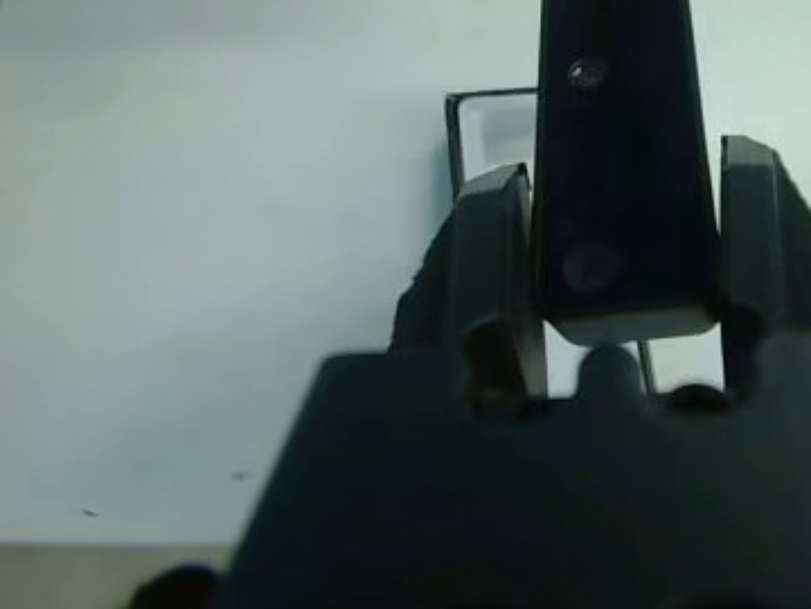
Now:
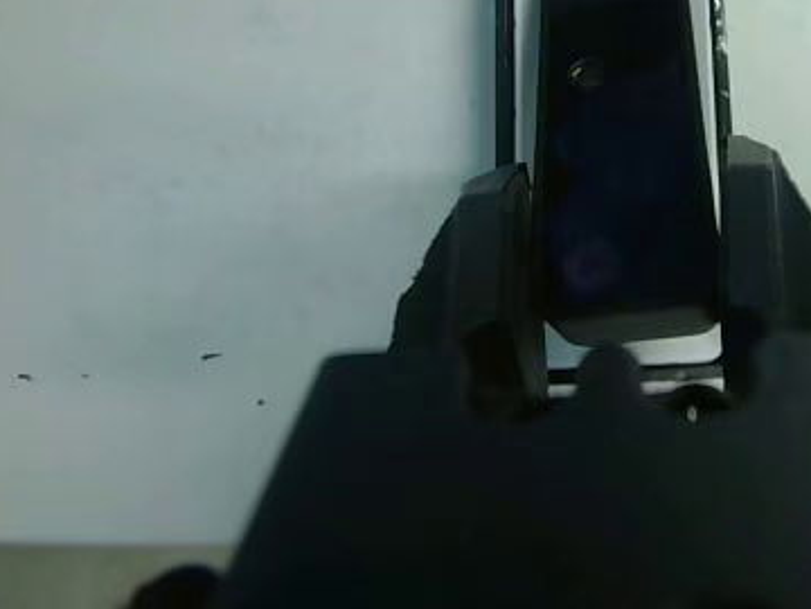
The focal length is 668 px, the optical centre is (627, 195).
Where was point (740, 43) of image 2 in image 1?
hidden
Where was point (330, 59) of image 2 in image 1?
[328, 234]
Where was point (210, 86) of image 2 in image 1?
[237, 266]
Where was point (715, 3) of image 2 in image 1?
hidden
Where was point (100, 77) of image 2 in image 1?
[150, 270]
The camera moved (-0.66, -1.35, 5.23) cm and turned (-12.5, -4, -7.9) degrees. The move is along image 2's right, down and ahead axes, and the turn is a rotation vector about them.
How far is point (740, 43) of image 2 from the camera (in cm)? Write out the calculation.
Same point in image 1: hidden, so can't triangulate
Estimated depth: about 16.5 cm
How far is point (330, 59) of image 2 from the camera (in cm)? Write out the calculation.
Same point in image 1: (328, 234)
Lens distortion: small
Without the rotation = (328, 234) rotated by (12.5, 4, 7.9) degrees = (385, 50)
Disparity in x = 385 - 330 = 55 px
Pixels from centre = 385 - 627 = -242 px
Depth = (focal length * move right - pixels from centre * move ahead) / disparity = (668 * (-0.66) - (-242) * 5.23) / 55 = (-440.88 - (-1265.66)) / 55 = 824.78 / 55 = 15.0 cm
